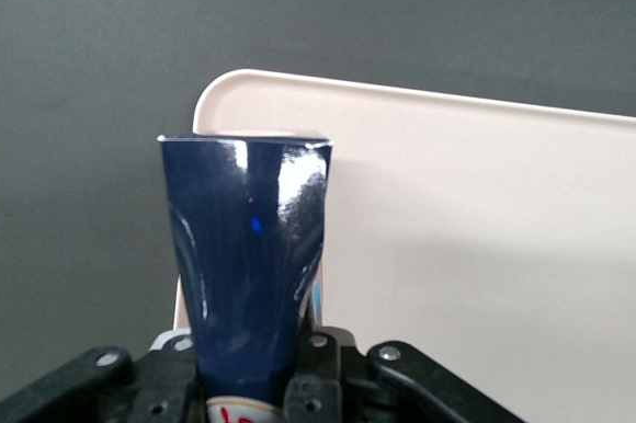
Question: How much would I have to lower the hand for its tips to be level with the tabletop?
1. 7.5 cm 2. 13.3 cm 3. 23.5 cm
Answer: 2

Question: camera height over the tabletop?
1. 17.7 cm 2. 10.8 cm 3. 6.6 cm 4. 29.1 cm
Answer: 4

